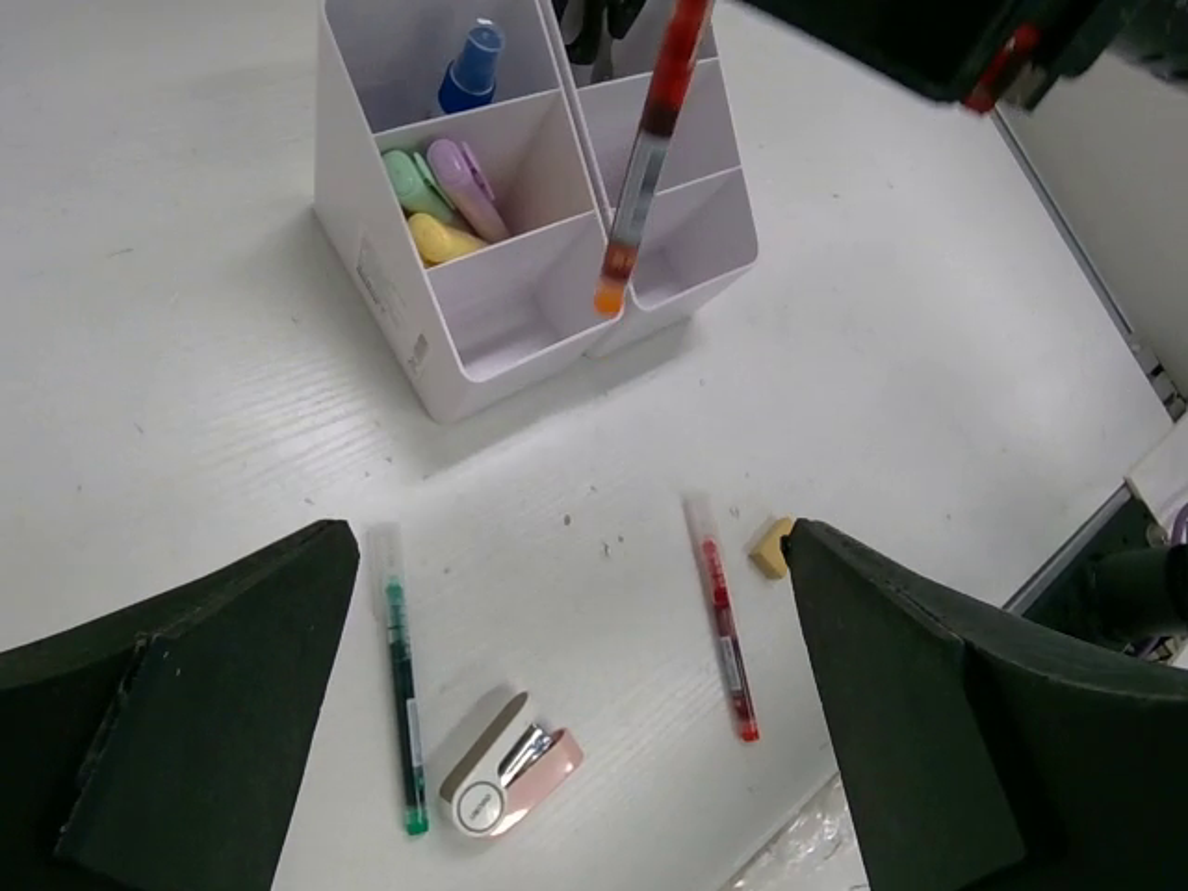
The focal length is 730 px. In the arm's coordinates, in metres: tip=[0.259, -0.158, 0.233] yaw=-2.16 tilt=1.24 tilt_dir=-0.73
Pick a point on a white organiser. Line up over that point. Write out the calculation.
White organiser: at (479, 325)
Where the gripper would land: (411, 627)
Offset right in the image ≈ 0.023 m
Offset up in the image ≈ 0.160 m
Image right, in the arm's axes = (cos(yaw), sin(yaw)) = (cos(-2.16), sin(-2.16)) = (-0.556, -0.831)
Image up, in the arm's axes = (-sin(yaw), cos(yaw)) = (0.831, -0.556)
Move = offset right · image right + offset up · image up = 0.023 · (-0.556, -0.831) + 0.160 · (0.831, -0.556) = (0.120, -0.108) m
Goal = tip + move = (0.259, -0.158) + (0.120, -0.108) = (0.379, -0.266) m
Length of the move = √(0.120² + (-0.108)²) = 0.161 m
Already lined up (within 0.02 m)? 0.161 ≥ 0.02, so no
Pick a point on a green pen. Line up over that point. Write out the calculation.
Green pen: at (385, 539)
Where the gripper would land: (411, 627)
Offset right in the image ≈ -0.015 m
Offset up in the image ≈ 0.043 m
Image right, in the arm's axes = (cos(yaw), sin(yaw)) = (cos(-2.16), sin(-2.16)) = (-0.556, -0.831)
Image up, in the arm's axes = (-sin(yaw), cos(yaw)) = (0.831, -0.556)
Move = offset right · image right + offset up · image up = -0.015 · (-0.556, -0.831) + 0.043 · (0.831, -0.556) = (0.044, -0.011) m
Goal = tip + move = (0.259, -0.158) + (0.044, -0.011) = (0.303, -0.169) m
Length of the move = √(0.044² + (-0.011)²) = 0.045 m
Already lined up (within 0.02 m)? 0.045 ≥ 0.02, so no
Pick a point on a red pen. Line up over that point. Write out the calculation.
Red pen: at (698, 515)
Where the gripper would land: (411, 627)
Offset right in the image ≈ 0.161 m
Offset up in the image ≈ 0.070 m
Image right, in the arm's axes = (cos(yaw), sin(yaw)) = (cos(-2.16), sin(-2.16)) = (-0.556, -0.831)
Image up, in the arm's axes = (-sin(yaw), cos(yaw)) = (0.831, -0.556)
Move = offset right · image right + offset up · image up = 0.161 · (-0.556, -0.831) + 0.070 · (0.831, -0.556) = (-0.031, -0.173) m
Goal = tip + move = (0.259, -0.158) + (-0.031, -0.173) = (0.228, -0.331) m
Length of the move = √((-0.031)² + (-0.173)²) = 0.176 m
Already lined up (within 0.02 m)? 0.176 ≥ 0.02, so no
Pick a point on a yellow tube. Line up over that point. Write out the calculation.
Yellow tube: at (439, 242)
Where the gripper would land: (411, 627)
Offset right in the image ≈ -0.014 m (as if seen from straight overhead; perspective puts the point's pixel right of the landing spot)
Offset up in the image ≈ 0.148 m
Image right, in the arm's axes = (cos(yaw), sin(yaw)) = (cos(-2.16), sin(-2.16)) = (-0.556, -0.831)
Image up, in the arm's axes = (-sin(yaw), cos(yaw)) = (0.831, -0.556)
Move = offset right · image right + offset up · image up = -0.014 · (-0.556, -0.831) + 0.148 · (0.831, -0.556) = (0.131, -0.071) m
Goal = tip + move = (0.259, -0.158) + (0.131, -0.071) = (0.390, -0.229) m
Length of the move = √(0.131² + (-0.071)²) = 0.149 m
Already lined up (within 0.02 m)? 0.149 ≥ 0.02, so no
